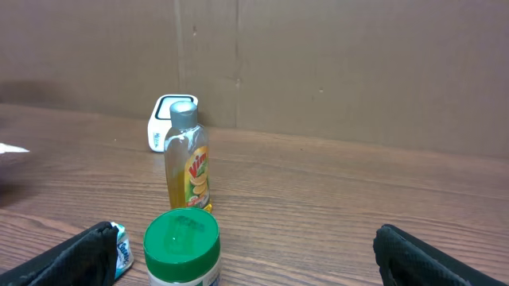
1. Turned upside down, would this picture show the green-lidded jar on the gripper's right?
Yes.
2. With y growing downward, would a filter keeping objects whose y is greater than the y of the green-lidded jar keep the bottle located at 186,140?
No.
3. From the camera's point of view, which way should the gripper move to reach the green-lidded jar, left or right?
Left.
